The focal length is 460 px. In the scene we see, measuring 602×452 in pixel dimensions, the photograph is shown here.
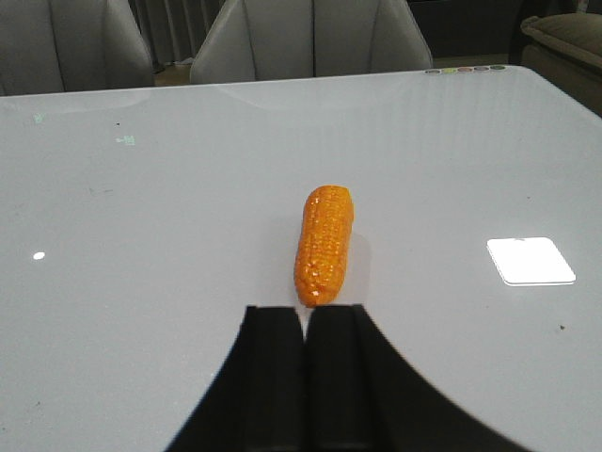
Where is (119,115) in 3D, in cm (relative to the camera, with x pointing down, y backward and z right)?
(-15.6, -73.0, -27.9)

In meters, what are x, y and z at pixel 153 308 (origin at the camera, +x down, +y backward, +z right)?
(0.072, -0.359, -0.111)

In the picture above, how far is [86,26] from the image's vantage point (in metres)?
1.07

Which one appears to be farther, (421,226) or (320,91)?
(320,91)

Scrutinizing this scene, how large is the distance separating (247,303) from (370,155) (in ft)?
0.91

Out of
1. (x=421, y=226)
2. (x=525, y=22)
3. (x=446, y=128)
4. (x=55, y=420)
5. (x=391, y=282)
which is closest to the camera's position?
(x=55, y=420)

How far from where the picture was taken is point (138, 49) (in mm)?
1008

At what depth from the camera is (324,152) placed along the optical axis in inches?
22.63

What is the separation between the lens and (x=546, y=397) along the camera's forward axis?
0.904ft

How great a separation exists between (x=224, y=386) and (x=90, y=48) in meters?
1.18

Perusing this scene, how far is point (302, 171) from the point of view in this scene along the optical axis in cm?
53.5

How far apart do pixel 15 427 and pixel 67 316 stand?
0.299 feet

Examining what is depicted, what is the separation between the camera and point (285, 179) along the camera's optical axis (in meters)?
0.52

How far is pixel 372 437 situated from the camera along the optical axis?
73 mm

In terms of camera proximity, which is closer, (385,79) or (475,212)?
(475,212)

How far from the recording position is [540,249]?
0.39 meters

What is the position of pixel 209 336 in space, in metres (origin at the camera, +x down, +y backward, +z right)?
(0.087, -0.332, -0.063)

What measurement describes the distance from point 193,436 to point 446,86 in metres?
0.77

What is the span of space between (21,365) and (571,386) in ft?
1.17

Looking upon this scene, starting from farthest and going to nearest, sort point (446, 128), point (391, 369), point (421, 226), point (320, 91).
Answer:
point (320, 91) > point (446, 128) > point (421, 226) > point (391, 369)

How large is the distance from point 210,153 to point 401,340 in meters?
0.37

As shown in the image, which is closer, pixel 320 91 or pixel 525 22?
pixel 320 91

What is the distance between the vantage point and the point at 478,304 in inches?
13.46
